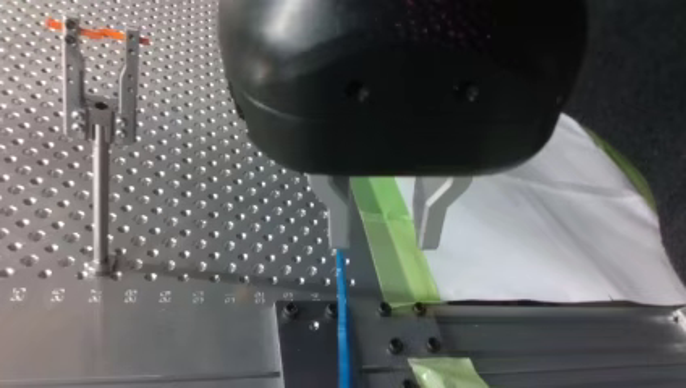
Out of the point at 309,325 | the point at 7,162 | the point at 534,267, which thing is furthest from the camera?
the point at 534,267

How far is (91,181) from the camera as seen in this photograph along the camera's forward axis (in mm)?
361

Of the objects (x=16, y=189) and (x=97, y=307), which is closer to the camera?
(x=97, y=307)

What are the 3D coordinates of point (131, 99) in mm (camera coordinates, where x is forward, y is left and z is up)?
(236, 104, 53)

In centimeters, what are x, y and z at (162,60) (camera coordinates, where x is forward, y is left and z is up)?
(50.1, 18.9, 15.1)

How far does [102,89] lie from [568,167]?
1.816 feet

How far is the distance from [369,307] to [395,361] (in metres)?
0.044

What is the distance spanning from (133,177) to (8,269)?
0.109 meters

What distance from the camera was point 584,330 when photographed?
16.97 inches

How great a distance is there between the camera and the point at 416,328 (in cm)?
36.0

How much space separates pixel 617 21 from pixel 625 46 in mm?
35

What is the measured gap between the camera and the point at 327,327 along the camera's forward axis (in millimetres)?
331

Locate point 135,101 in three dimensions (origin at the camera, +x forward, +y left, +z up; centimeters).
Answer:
(23.8, 10.3, 5.2)

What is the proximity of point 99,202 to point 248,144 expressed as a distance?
189 millimetres

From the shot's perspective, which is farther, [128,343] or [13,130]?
[13,130]

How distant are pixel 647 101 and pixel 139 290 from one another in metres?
0.674

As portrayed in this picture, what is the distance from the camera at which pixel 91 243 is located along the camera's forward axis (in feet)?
1.063

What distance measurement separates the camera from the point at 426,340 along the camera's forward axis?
35.4 cm

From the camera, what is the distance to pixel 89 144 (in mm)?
387

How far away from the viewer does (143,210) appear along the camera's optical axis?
35.7 centimetres

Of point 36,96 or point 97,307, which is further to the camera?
point 36,96

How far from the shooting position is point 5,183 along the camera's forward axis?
0.335m

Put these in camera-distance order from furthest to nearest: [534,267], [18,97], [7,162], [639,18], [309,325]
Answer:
[639,18]
[534,267]
[18,97]
[7,162]
[309,325]
